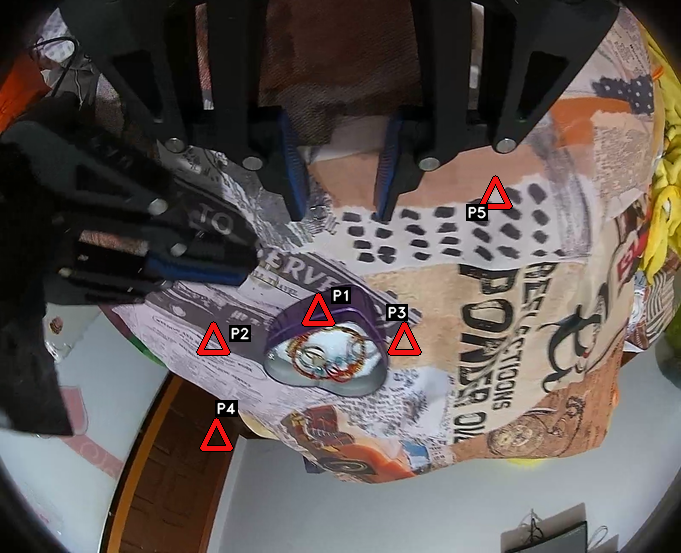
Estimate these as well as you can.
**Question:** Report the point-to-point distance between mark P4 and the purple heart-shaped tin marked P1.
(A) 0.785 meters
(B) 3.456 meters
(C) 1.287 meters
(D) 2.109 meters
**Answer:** D

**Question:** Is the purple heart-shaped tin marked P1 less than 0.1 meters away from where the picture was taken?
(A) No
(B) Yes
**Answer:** A

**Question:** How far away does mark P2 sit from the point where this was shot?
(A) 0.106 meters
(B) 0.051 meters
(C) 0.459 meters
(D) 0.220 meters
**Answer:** D

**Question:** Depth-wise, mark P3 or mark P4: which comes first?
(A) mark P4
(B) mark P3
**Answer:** B

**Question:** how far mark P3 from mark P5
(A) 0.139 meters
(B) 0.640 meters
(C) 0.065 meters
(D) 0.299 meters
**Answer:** A

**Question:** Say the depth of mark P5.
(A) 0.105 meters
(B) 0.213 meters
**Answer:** A

